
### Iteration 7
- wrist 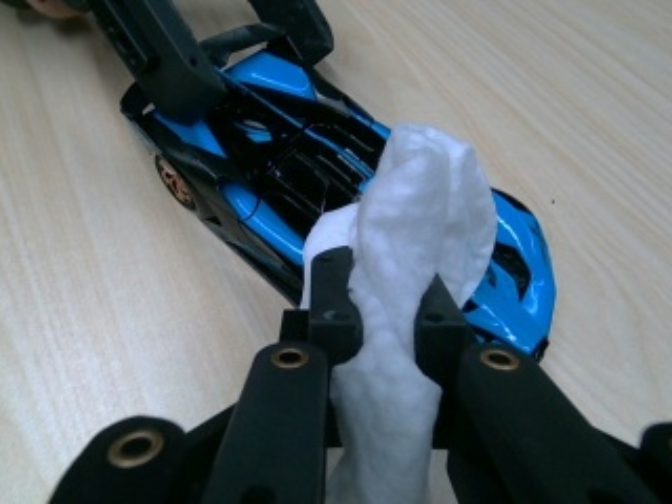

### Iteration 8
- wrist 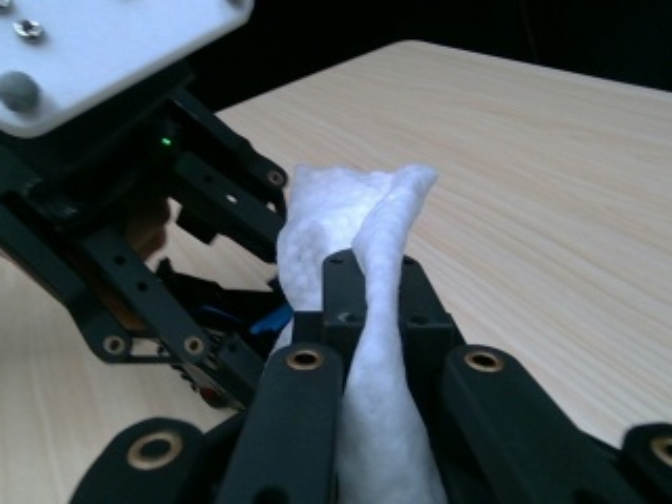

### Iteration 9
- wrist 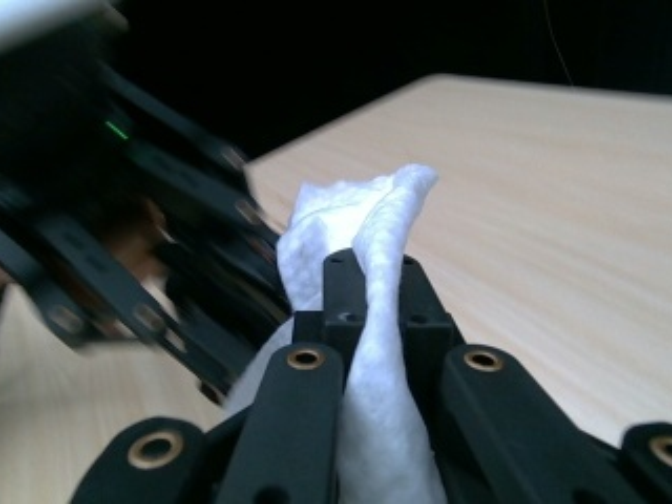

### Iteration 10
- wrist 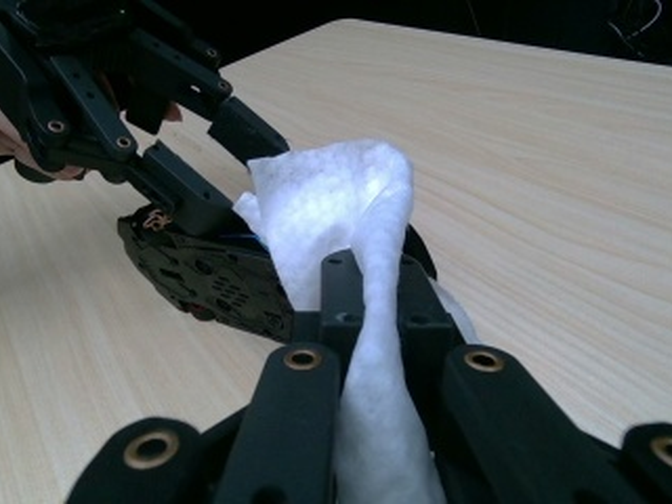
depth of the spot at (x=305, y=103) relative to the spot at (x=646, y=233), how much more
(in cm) 18.6 cm
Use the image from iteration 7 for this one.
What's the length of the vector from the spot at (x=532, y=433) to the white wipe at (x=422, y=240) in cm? 4.0 cm
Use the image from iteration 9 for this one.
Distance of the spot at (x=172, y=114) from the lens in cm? 15.8 cm
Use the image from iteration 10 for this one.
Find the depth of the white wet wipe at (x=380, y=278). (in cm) 9.0 cm
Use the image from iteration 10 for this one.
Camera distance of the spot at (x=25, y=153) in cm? 21.2 cm
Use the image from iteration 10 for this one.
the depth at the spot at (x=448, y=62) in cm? 45.0 cm
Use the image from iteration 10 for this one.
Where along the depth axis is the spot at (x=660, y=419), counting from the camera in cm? 17.0 cm
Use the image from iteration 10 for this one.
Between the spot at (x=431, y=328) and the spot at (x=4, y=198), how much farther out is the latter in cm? 30.1 cm
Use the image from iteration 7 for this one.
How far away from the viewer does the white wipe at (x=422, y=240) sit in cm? 8.7 cm
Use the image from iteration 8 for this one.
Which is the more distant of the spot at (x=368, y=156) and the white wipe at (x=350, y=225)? the spot at (x=368, y=156)
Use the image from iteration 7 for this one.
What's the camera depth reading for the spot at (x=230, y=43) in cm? 16.0 cm
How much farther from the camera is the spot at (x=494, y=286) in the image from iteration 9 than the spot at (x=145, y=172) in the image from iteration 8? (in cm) 13.7 cm
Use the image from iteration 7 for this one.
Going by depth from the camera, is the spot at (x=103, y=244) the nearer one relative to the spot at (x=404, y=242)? no
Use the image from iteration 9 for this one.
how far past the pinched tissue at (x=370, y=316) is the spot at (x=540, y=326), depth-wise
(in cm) 16.7 cm
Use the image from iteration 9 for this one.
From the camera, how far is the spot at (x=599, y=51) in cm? 131.8 cm
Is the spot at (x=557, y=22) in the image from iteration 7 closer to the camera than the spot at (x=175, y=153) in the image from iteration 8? no
